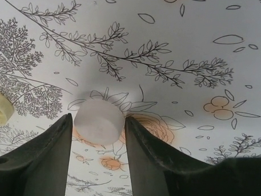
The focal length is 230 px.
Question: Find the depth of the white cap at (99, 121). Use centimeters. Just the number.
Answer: 13.9

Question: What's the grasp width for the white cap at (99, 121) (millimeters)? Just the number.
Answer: 31

